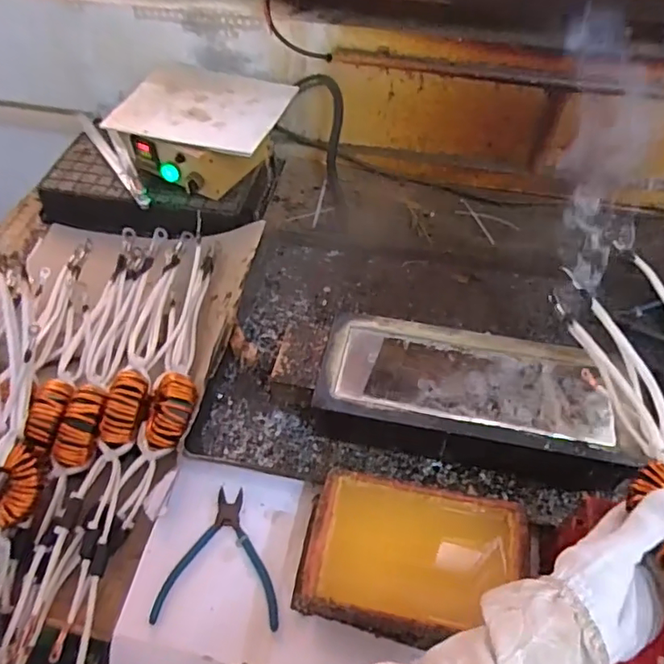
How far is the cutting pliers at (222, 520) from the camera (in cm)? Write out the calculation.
Edge pixels: (242, 489), (151, 624)
Real size across the line of sight ≈ 17.2 cm
Size in pixels = sqrt((242 - 151)^2 + (624 - 489)^2) = 163 px
Focal length ≈ 550 px
Distance from the camera = focal length * real size / size in pixels = 550 * 17.2 / 163 = 58.0 cm
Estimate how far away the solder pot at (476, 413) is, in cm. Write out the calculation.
Edge pixels: (314, 388), (641, 458)
Real size across the line of sight ≈ 39.0 cm
Size in pixels = sqrt((641 - 314)^2 + (458 - 388)^2) = 334 px
Distance from the camera = focal length * real size / size in pixels = 550 * 39.0 / 334 = 64.2 cm
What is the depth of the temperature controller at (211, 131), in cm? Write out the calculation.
Edge pixels: (148, 74), (264, 158)
Real size across the line of sight ≈ 23.1 cm
Size in pixels = sqrt((264 - 148)^2 + (158 - 74)^2) = 143 px
Distance from the camera = focal length * real size / size in pixels = 550 * 23.1 / 143 = 88.8 cm
